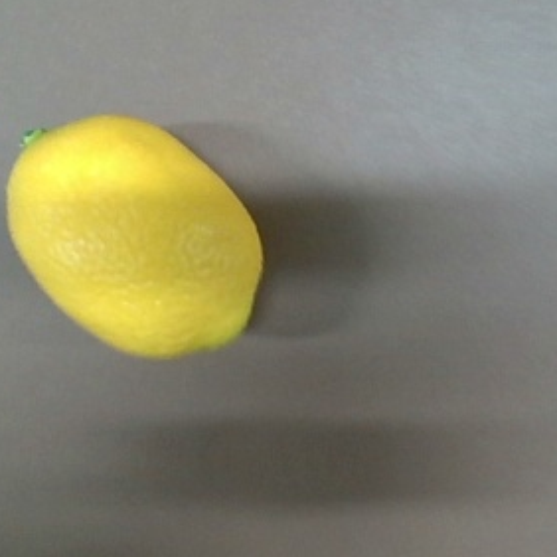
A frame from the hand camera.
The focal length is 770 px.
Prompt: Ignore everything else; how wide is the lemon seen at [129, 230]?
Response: 5.5 centimeters.

